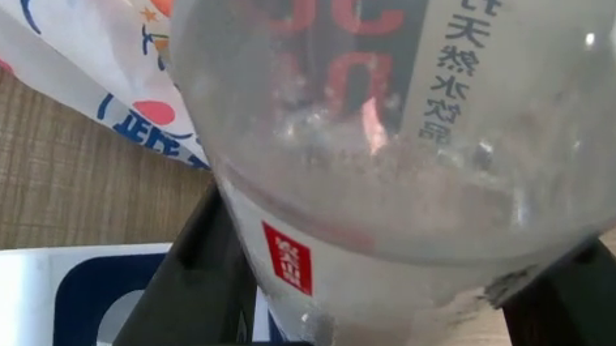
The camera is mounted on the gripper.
The picture puts the surface at 48,208 at a depth of 17 cm.
From where the picture was taken, the scanner at 4,317 is about 11 cm away.
The picture puts the surface at 41,332 at a depth of 11 cm.
A string stretched from the scanner at 4,317 to the surface at 63,81 would measure 8 cm.
The camera is separated from the surface at 125,0 by 12 cm.
From the viewpoint of this photo, the surface at 63,81 is 14 cm away.
Of the two, the surface at 128,242 and the surface at 15,206, the farther is the surface at 128,242.
